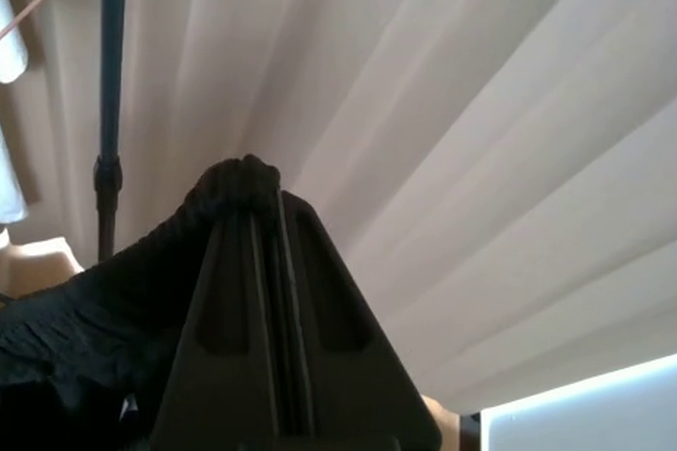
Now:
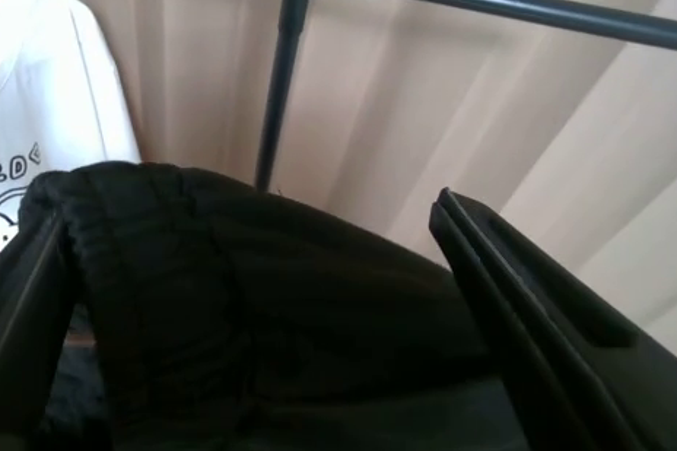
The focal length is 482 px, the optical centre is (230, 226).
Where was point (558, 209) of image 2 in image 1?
[484, 163]
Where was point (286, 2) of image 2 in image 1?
out of view
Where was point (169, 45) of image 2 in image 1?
out of view
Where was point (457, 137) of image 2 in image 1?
[385, 63]
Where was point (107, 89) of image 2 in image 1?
out of view
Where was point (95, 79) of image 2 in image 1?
out of view
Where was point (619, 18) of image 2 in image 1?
out of view
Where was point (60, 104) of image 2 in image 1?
out of view
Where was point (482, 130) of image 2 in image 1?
[414, 57]
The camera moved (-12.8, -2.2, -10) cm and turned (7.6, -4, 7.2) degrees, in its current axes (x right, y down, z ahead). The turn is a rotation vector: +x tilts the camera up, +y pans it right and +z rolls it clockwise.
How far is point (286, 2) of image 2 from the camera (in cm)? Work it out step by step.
In image 1: out of view, so can't triangulate
Depth by eye: about 39.5 cm
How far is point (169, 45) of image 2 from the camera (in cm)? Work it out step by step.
In image 1: out of view, so can't triangulate
Depth by eye: about 70.9 cm
